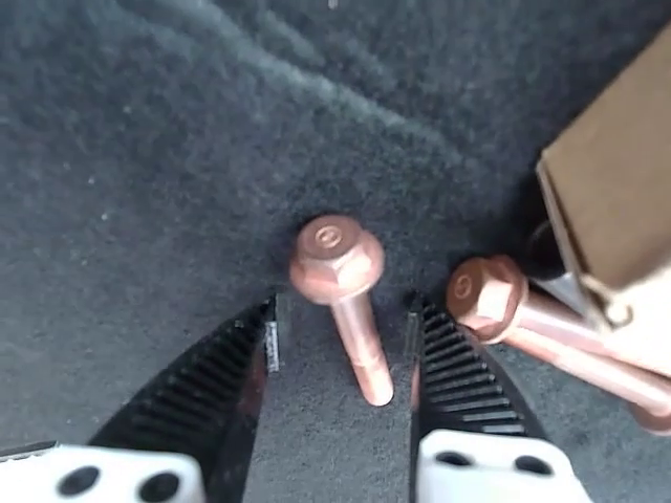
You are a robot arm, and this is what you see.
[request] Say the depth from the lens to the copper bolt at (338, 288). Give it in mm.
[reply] 110 mm or so.
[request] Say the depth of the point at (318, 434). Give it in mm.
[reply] 173 mm or so.
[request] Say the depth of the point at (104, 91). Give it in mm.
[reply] 99 mm or so.
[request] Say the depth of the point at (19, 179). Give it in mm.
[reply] 116 mm or so.
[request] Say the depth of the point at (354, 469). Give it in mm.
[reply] 185 mm or so.
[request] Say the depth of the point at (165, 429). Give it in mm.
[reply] 83 mm or so.
